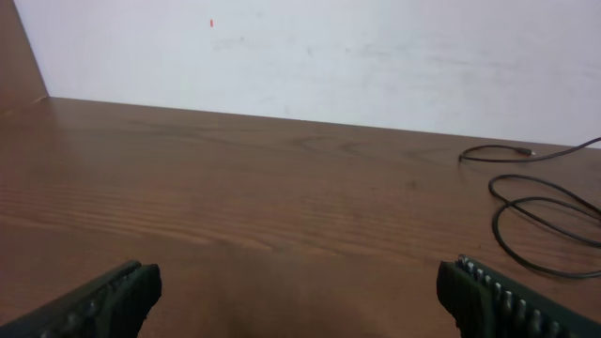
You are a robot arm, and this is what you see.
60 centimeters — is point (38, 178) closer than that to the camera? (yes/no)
yes
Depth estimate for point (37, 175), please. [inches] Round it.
Somewhere near 16 inches.
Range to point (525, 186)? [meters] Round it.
Close to 0.46 meters.
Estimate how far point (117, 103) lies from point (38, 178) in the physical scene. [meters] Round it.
~0.27 meters
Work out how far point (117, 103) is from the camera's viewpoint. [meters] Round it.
0.62 meters, roughly.
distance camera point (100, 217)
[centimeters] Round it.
That's 34 centimeters.
